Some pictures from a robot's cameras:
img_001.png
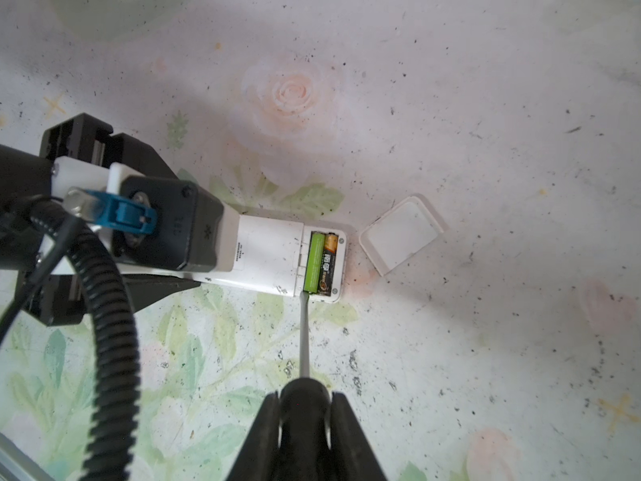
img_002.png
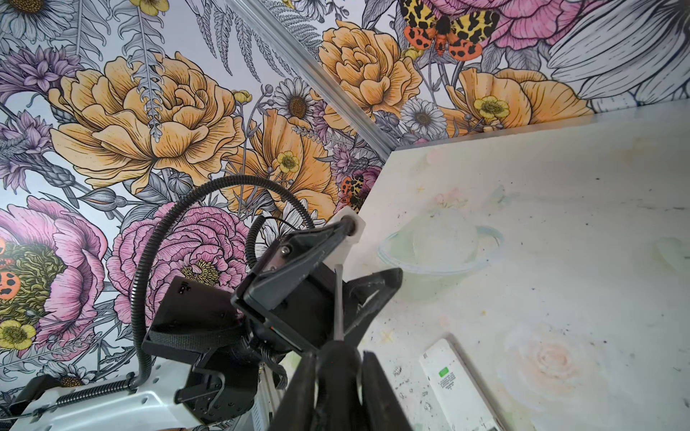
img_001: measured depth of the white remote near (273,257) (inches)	8.0
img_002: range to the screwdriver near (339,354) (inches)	3.4
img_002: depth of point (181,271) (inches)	23.9
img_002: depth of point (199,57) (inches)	21.8
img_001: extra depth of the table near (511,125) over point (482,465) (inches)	1.3
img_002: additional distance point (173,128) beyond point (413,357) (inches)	6.1
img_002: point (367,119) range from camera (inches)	28.9
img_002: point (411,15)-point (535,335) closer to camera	point (535,335)
